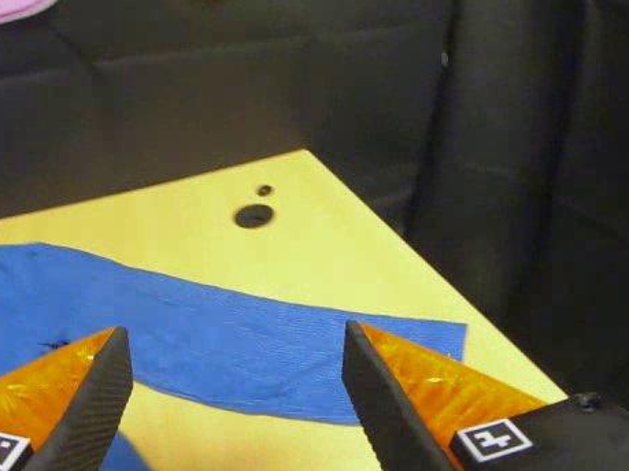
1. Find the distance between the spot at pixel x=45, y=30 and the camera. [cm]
40 cm
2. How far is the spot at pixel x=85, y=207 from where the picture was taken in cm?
59 cm
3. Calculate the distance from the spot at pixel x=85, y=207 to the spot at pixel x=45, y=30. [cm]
30 cm
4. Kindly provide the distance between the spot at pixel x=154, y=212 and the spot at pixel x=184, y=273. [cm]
15 cm
